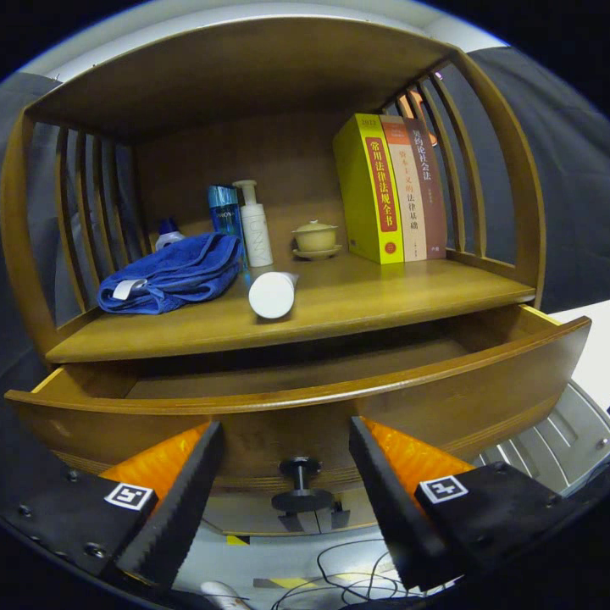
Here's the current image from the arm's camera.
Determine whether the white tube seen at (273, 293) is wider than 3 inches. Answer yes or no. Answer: No.
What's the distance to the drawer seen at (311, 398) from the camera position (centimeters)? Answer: Estimated at 13.7 centimeters.
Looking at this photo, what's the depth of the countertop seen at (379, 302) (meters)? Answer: The camera is 0.252 meters from the countertop seen at (379, 302).
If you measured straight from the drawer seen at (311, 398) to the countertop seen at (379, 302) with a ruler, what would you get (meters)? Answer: roughly 0.152 meters
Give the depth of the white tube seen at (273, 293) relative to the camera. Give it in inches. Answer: 9.2 inches.
